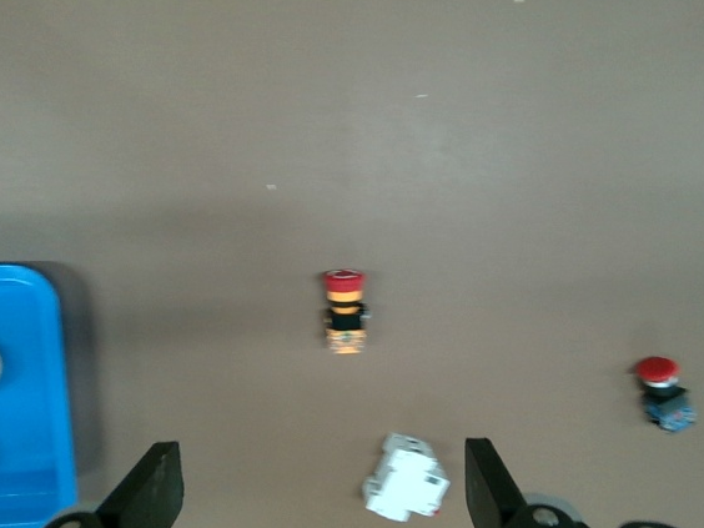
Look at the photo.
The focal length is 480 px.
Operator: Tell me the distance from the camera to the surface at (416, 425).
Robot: 51.7 cm
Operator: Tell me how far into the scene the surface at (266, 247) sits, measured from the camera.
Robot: 47.0 cm
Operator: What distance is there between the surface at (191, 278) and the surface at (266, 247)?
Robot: 7.8 cm
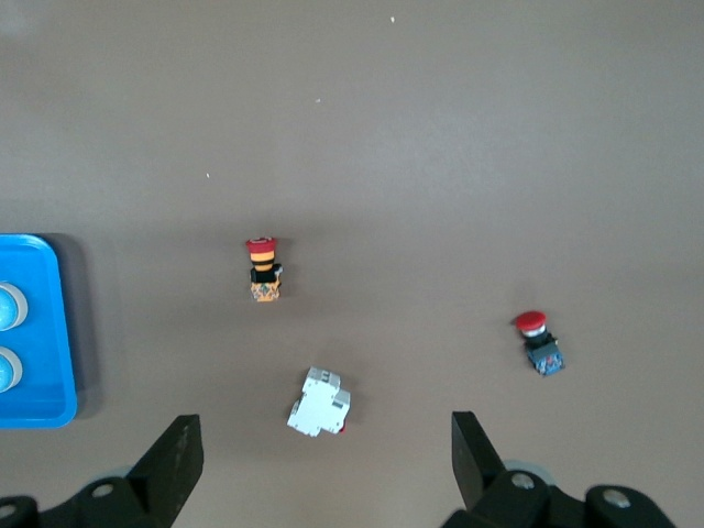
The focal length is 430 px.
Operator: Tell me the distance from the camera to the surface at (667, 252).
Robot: 53.9 cm
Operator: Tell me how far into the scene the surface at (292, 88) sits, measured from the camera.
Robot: 51.7 cm
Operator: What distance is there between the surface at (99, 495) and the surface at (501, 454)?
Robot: 60.2 cm
